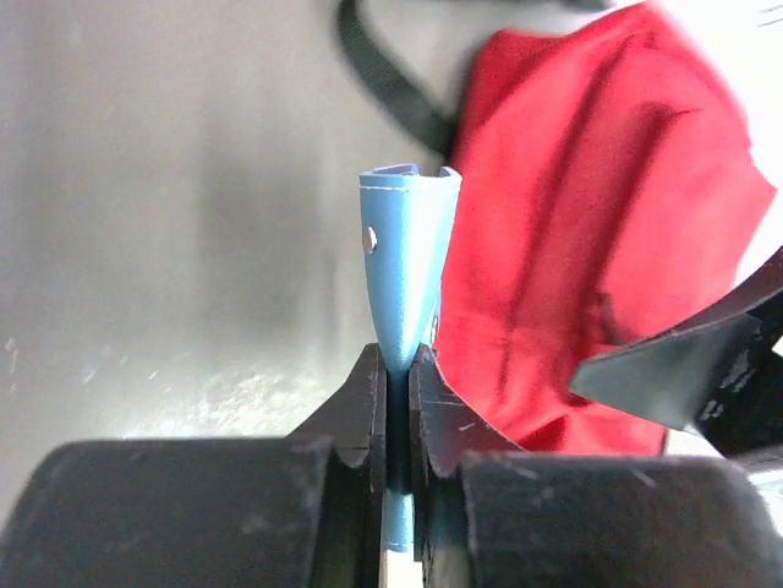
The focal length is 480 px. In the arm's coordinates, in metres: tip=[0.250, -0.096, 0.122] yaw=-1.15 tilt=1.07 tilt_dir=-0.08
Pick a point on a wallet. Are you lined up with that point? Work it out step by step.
Wallet: pixel (410, 263)
Spot straight below the gripper: (259, 335)
Error right in the picture ≈ -0.019 m, after correcting for the viewing angle (in raw pixels, the point is right of the landing spot)
Error up in the picture ≈ 0.026 m
Picture right, in the arm's axes = (cos(yaw), sin(yaw)) = (cos(-1.15), sin(-1.15)) = (0.408, -0.913)
Picture up, in the arm's axes = (-sin(yaw), cos(yaw)) = (0.913, 0.408)
Move = error right × picture right + error up × picture up = -0.019 × (0.408, -0.913) + 0.026 × (0.913, 0.408) = (0.016, 0.028) m
New position = tip + move = (0.250, -0.096) + (0.016, 0.028) = (0.266, -0.068) m
Length of the move = √(0.016² + 0.028²) = 0.032 m
Lined up (within 0.02 m)? 0.032 ≥ 0.02, so no
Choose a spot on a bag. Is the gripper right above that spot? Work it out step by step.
Bag: pixel (589, 219)
Spot straight below the gripper: (259, 335)
Error right in the picture ≈ 0.167 m
Error up in the picture ≈ 0.062 m
Picture right, in the arm's axes = (cos(yaw), sin(yaw)) = (cos(-1.15), sin(-1.15)) = (0.408, -0.913)
Picture up, in the arm's axes = (-sin(yaw), cos(yaw)) = (0.913, 0.408)
Move = error right × picture right + error up × picture up = 0.167 × (0.408, -0.913) + 0.062 × (0.913, 0.408) = (0.125, -0.127) m
New position = tip + move = (0.250, -0.096) + (0.125, -0.127) = (0.375, -0.223) m
Length of the move = √(0.125² + (-0.127)²) = 0.178 m
Lined up (within 0.02 m)? 0.178 ≥ 0.02, so no
